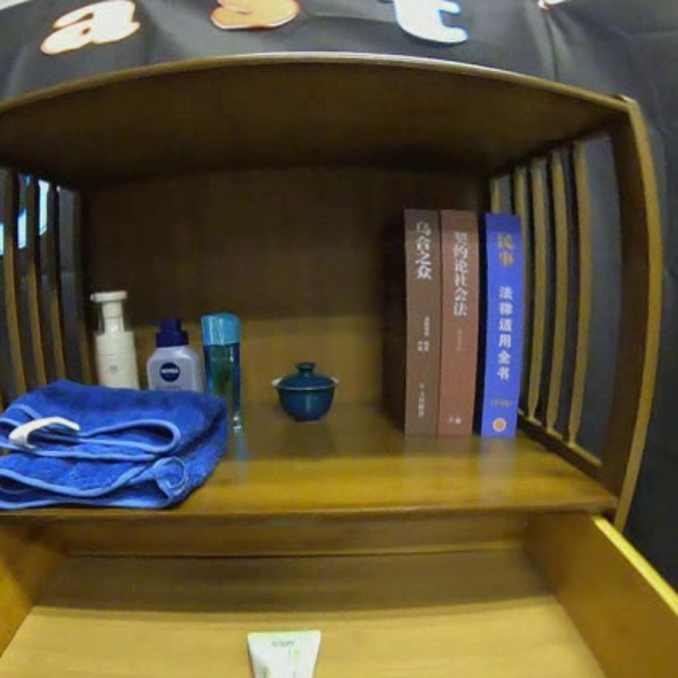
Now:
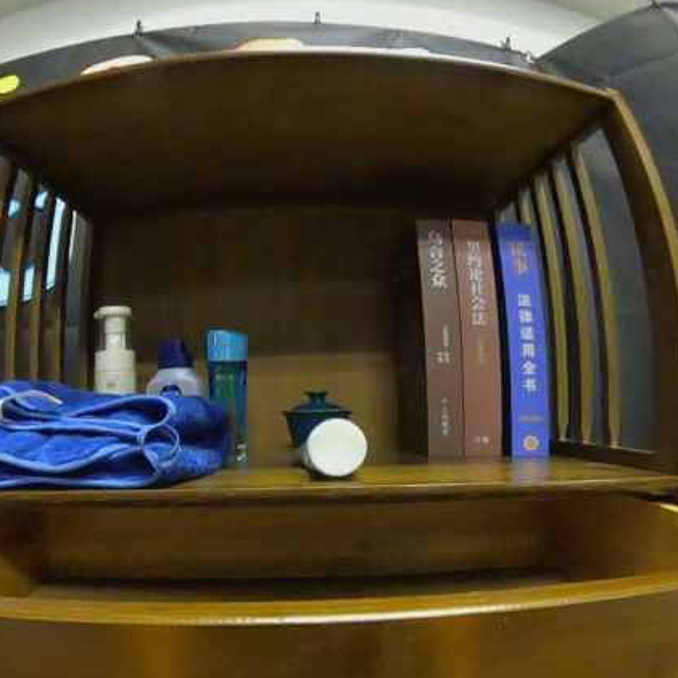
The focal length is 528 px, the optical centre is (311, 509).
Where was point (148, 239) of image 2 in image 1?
[137, 207]
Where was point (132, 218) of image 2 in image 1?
[119, 186]
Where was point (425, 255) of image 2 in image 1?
[412, 245]
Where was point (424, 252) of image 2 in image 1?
[411, 242]
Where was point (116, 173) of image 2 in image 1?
[99, 155]
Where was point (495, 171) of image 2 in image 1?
[494, 150]
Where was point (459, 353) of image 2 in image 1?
[439, 343]
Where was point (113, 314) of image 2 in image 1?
[110, 300]
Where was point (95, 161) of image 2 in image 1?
[76, 149]
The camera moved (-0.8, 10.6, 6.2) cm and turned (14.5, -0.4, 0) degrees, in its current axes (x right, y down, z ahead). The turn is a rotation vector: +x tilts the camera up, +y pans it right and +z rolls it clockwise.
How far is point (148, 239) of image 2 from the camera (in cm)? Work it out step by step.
Match in image 1: (137, 207)
Lens distortion: too large to triangulate
Depth by eye: about 57.9 cm
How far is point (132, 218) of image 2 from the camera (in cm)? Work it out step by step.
Match in image 1: (119, 186)
Lens distortion: too large to triangulate
Depth by eye: about 56.7 cm
